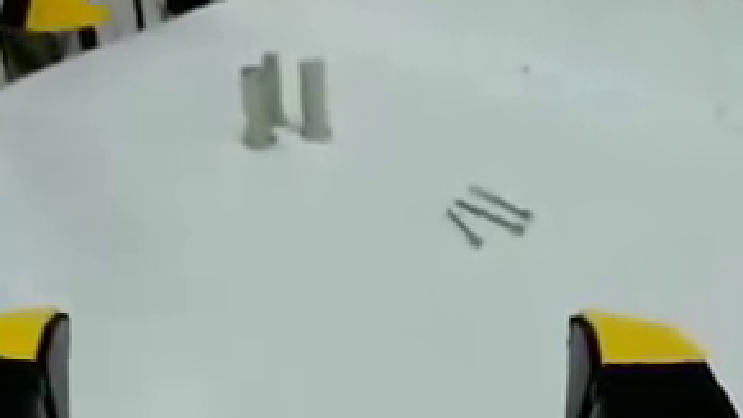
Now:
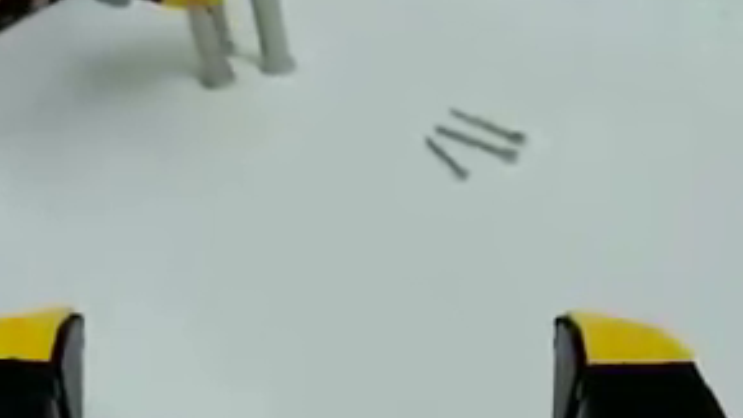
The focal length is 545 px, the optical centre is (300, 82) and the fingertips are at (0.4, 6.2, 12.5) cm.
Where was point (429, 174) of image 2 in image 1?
[446, 243]
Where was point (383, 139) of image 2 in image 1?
[404, 209]
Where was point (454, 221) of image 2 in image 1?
[467, 290]
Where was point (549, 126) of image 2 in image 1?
[555, 204]
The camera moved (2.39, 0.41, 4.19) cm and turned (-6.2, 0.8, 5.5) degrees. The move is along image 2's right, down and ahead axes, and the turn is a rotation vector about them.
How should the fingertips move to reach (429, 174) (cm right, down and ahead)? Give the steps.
In image 1: (446, 243)
Lens distortion: too large to triangulate
Estimated depth ~ 27.7 cm
Right of the camera ~ 6.7 cm
Down from the camera ~ 4.8 cm
Offset = (right, down, depth) - fingertips = (6.7, 4.8, 27.7) - (0.4, 6.2, 12.5) = (6.3, -1.4, 15.2) cm
Between the fingers? no
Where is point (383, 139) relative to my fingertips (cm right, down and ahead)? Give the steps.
In image 1: (404, 209)
Lens distortion: too large to triangulate
Estimated depth ~ 30.9 cm
Right of the camera = (x - centre x) * depth / focal length = (383 - 300) * 30.9 / 545 = 4.7 cm
Down from the camera = (y - centre y) * depth / focal length = (139 - 82) * 30.9 / 545 = 3.2 cm
Offset = (right, down, depth) - fingertips = (4.7, 3.2, 30.9) - (0.4, 6.2, 12.5) = (4.3, -3.0, 18.4) cm
Between the fingers? no
